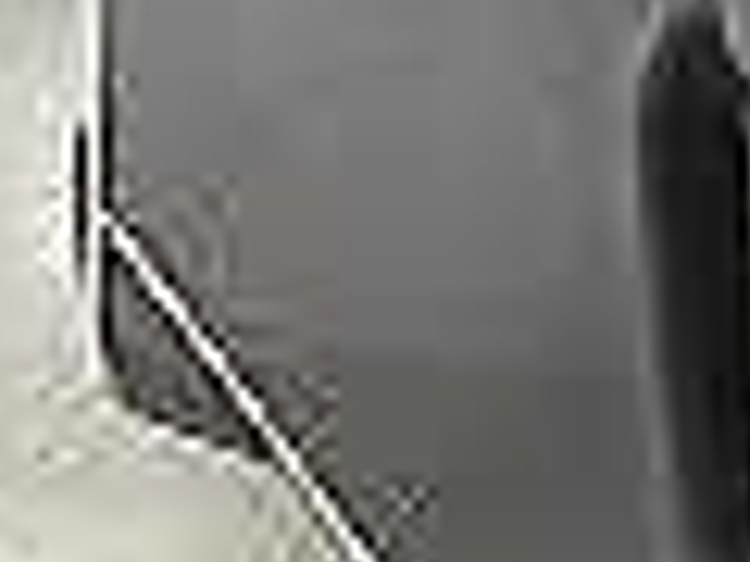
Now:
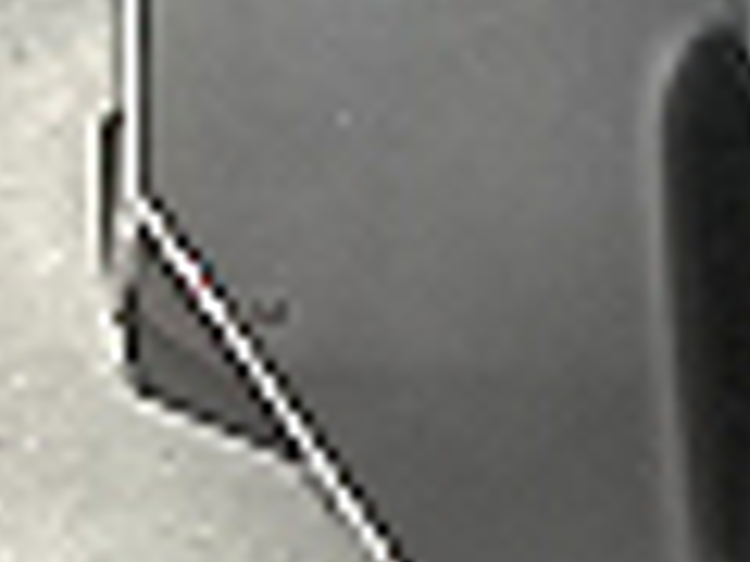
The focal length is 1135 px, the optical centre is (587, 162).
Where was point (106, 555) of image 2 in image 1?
[113, 553]
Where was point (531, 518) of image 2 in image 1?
[514, 519]
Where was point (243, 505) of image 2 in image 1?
[243, 504]
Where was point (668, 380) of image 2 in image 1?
[648, 378]
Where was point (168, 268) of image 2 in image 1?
[141, 286]
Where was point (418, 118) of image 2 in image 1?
[388, 123]
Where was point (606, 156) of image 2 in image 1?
[579, 153]
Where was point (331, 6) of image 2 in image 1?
[295, 12]
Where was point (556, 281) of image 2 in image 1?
[532, 281]
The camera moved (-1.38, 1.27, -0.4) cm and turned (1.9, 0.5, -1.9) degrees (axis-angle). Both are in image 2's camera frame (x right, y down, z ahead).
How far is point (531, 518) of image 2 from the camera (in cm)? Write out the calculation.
In image 1: (514, 519)
Lens distortion: small
With the camera's turn undone = (514, 519) rotated by (-1.9, -0.5, 1.9) degrees = (491, 558)
Parallax in x = 491 - 531 = -40 px
Pixels from centre = 491 - 587 = -96 px
Depth = (focal length * move right - pixels from centre * move ahead) / parallax = (1135 * (-1.38) - (-96) * (-0.4)) / (-40) = (-1566.3 - 38.4) / (-40) = -1604.7 / (-40) = 40.1 cm
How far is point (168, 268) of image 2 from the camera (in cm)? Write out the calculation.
In image 1: (141, 286)
Lens distortion: small
With the camera's turn undone = (141, 286) rotated by (-1.9, -0.5, 1.9) degrees = (123, 310)
Parallax in x = 123 - 168 = -45 px
Pixels from centre = 123 - 587 = -464 px
Depth = (focal length * move right - pixels from centre * move ahead) / parallax = (1135 * (-1.38) - (-464) * (-0.4)) / (-45) = (-1566.3 - 185.6) / (-45) = -1751.9 / (-45) = 38.9 cm
